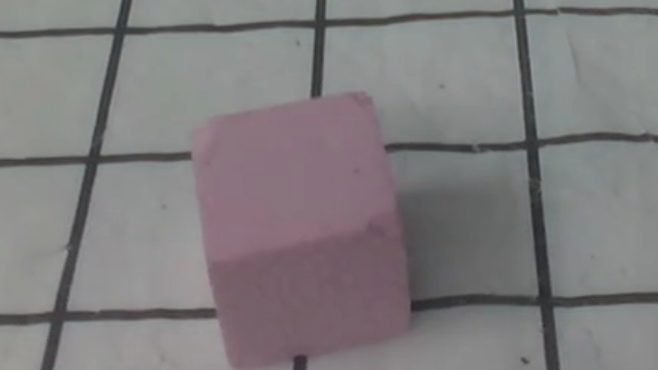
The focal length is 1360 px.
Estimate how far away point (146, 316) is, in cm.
27.0
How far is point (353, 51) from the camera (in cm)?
32.1
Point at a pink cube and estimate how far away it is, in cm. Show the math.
Pixel: (291, 160)
Endpoints: (276, 106), (325, 351)
Size in pixels = √((325 − 276)² + (351 − 106)²) = 250 px
Actual size ≈ 4.7 cm
Distance = focal length × actual size ÷ size in pixels = 1360 × 4.7 ÷ 250 = 25.6 cm
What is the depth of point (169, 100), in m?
0.31
